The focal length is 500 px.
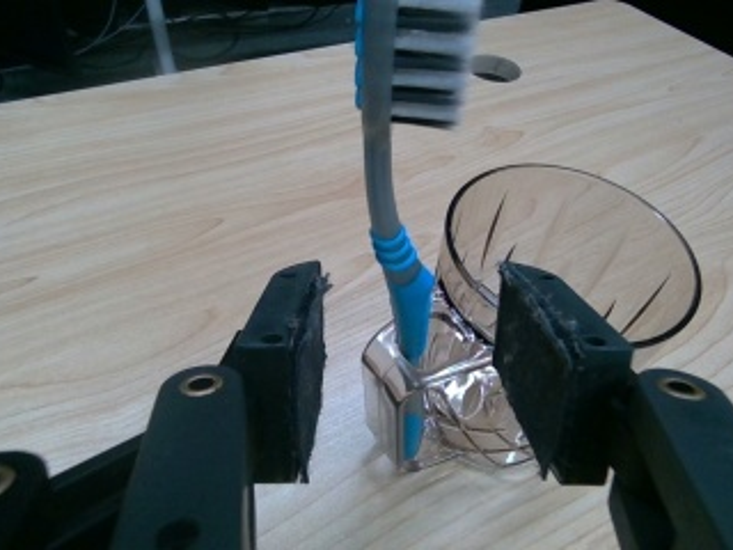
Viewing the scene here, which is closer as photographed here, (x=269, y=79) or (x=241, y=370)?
(x=241, y=370)

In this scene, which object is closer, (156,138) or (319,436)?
(319,436)

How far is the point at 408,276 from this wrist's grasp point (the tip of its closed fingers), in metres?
0.008

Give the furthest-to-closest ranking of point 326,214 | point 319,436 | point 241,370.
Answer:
point 326,214 → point 319,436 → point 241,370

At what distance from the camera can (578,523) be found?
0.20 m

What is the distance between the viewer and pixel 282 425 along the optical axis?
7.8cm

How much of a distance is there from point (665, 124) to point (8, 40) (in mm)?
1800

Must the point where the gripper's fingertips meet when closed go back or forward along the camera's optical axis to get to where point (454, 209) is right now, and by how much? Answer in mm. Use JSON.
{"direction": "forward", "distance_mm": 44}

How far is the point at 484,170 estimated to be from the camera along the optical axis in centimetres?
34.1

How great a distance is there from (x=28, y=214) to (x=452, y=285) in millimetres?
257

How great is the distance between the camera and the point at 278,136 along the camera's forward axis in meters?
0.35

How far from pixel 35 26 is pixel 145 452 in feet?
5.88

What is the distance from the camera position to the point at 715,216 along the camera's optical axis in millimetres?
328

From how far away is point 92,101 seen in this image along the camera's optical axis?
356 mm

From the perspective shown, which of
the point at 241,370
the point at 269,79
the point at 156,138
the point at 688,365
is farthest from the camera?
the point at 269,79

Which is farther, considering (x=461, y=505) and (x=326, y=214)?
(x=326, y=214)

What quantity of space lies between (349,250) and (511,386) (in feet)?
0.63

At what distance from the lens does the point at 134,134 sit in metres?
0.34

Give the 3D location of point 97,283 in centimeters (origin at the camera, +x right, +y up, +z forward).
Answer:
(-13.7, -0.4, 25.2)

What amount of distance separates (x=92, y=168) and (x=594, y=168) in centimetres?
33.6

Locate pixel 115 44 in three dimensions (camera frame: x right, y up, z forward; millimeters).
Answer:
(-906, 832, 1780)

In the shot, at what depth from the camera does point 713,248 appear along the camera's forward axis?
0.31 m

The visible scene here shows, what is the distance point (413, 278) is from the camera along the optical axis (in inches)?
4.59

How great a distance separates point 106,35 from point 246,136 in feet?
5.88

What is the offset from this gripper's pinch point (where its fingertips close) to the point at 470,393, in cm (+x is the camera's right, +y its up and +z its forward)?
(2.4, -3.0, 4.6)

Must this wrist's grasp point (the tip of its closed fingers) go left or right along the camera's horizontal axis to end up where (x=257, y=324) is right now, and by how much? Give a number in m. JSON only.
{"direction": "left", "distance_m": 0.027}

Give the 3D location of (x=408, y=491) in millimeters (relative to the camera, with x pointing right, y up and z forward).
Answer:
(17, -87, 198)
